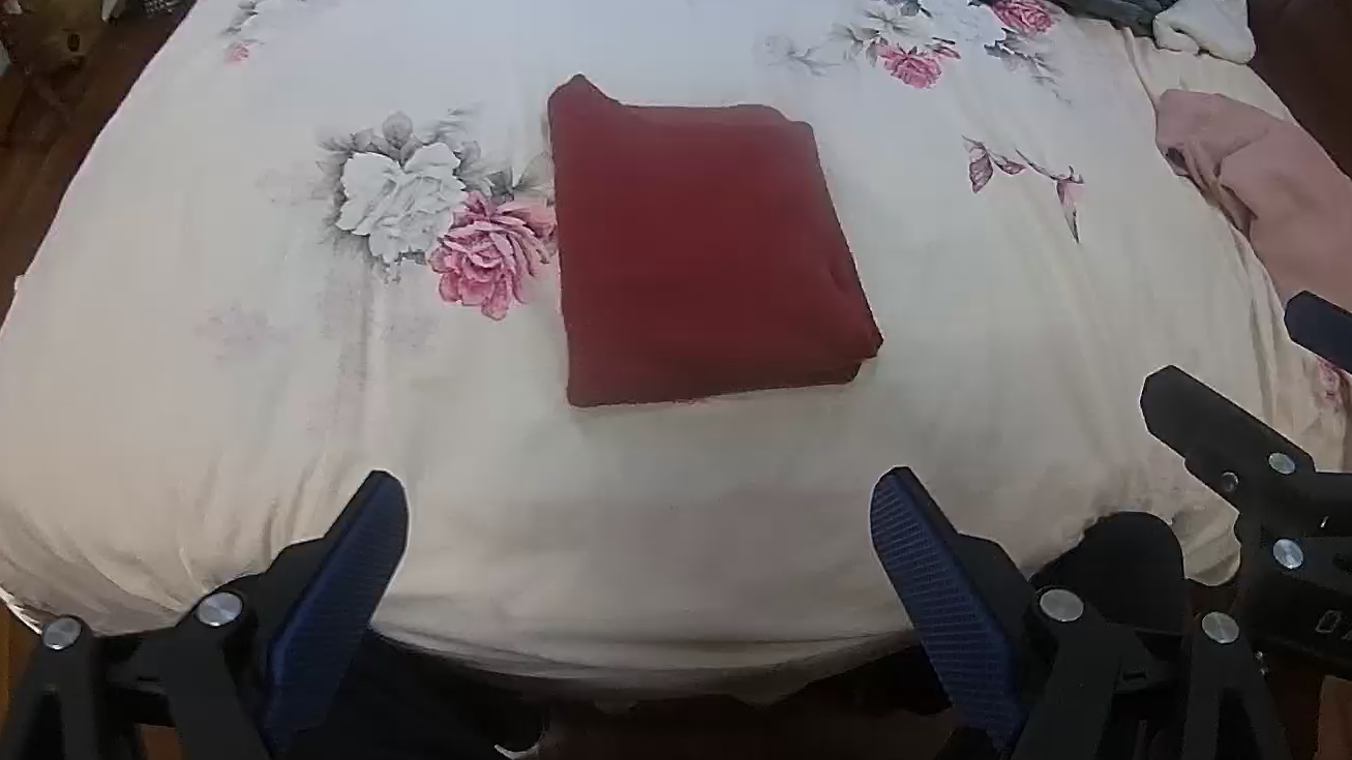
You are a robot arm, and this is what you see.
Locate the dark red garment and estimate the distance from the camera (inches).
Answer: (701, 247), 19 inches
